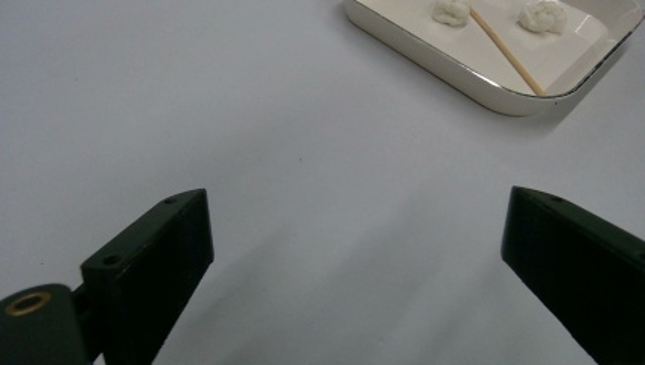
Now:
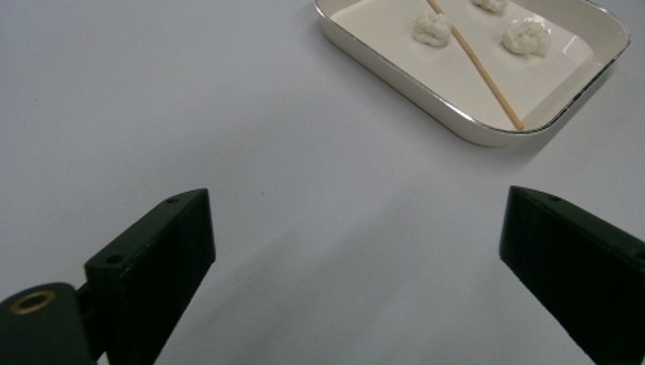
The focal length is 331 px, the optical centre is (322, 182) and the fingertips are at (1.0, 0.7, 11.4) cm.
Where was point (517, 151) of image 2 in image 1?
[540, 121]
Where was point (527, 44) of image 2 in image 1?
[544, 21]
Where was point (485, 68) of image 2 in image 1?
[505, 44]
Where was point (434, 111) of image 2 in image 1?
[459, 83]
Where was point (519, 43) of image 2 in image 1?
[536, 21]
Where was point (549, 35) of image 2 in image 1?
[565, 13]
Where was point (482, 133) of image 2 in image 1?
[509, 99]
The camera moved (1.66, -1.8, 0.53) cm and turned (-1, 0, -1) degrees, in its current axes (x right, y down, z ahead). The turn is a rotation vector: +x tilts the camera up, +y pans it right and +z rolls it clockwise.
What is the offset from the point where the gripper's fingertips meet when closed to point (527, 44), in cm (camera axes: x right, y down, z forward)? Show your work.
In image 1: (544, 21)
Lens distortion: small
Without the rotation = (544, 21) rotated by (1, 0, 1) degrees = (549, 18)
Disparity in y = 18 - 44 = -26 px
Pixels from centre = 18 - 182 = -164 px
Depth = (focal length · move down - pixels from centre · move ahead) / disparity = (331 · (-1.8) - (-164) · 0.53) / (-26) = (-595.8 - (-86.92)) / (-26) = -508.88 / (-26) = 19.6 cm
Right of the camera = (x - centre x) · depth / focal length = (527 - 322) · 19.6 / 331 = 12.1 cm
Down from the camera = (y - centre y) · depth / focal length = (44 - 182) · 19.6 / 331 = -8.2 cm
Offset = (right, down, depth) - fingertips = (12.1, -8.2, 19.6) - (1.0, 0.7, 11.4) = (11.1, -8.9, 8.2) cm
Between the fingers? no
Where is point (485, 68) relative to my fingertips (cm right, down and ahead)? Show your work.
In image 1: (505, 44)
Lens distortion: small
Without the rotation = (505, 44) rotated by (1, 0, 1) degrees = (509, 40)
Disparity in y = 40 - 68 = -28 px
Pixels from centre = 40 - 182 = -142 px
Depth = (focal length · move down - pixels from centre · move ahead) / disparity = (331 · (-1.8) - (-142) · 0.53) / (-28) = (-595.8 - (-75.26)) / (-28) = -520.54 / (-28) = 18.6 cm
Right of the camera = (x - centre x) · depth / focal length = (485 - 322) · 18.6 / 331 = 9.2 cm
Down from the camera = (y - centre y) · depth / focal length = (68 - 182) · 18.6 / 331 = -6.4 cm
Offset = (right, down, depth) - fingertips = (9.2, -6.4, 18.6) - (1.0, 0.7, 11.4) = (8.2, -7.1, 7.2) cm
Between the fingers? no
